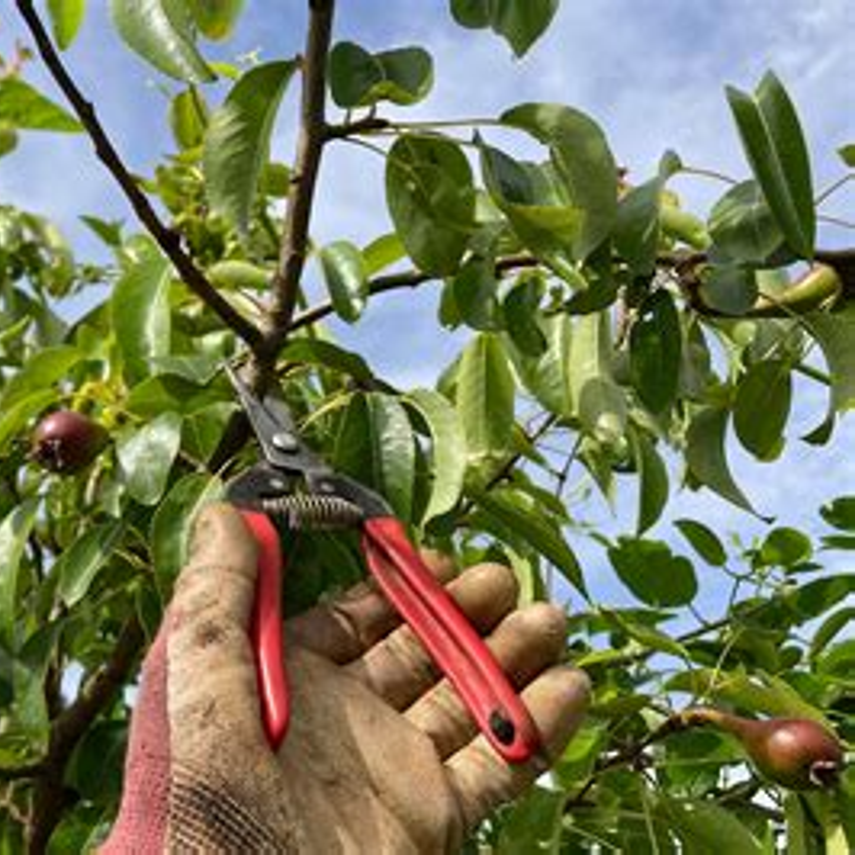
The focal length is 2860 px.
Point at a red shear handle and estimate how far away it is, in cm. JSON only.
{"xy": [451, 641], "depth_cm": 109.6}
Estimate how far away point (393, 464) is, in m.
1.16
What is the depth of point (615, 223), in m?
1.14
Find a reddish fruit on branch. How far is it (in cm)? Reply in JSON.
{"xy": [782, 747], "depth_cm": 123.1}
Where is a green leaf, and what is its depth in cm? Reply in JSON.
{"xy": [779, 159], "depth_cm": 110.4}
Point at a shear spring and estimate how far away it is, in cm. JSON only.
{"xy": [313, 512], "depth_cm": 109.7}
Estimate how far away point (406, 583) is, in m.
1.10
